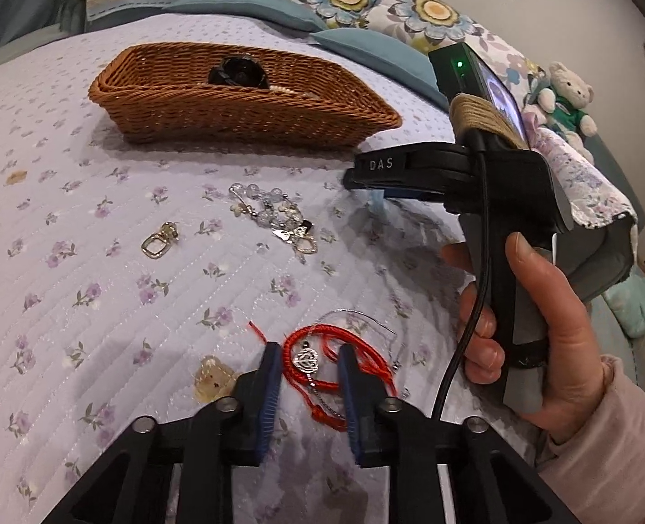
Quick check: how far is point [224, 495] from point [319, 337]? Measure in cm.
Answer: roughly 9.6 centimetres
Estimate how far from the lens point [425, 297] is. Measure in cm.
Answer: roughly 18.4 centimetres
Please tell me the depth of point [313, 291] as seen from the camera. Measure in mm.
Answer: roughly 156 millimetres
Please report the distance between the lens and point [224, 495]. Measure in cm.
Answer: roughly 4.4 centimetres
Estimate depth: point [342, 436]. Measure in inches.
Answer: roughly 4.2 inches
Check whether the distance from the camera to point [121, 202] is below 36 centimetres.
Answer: yes
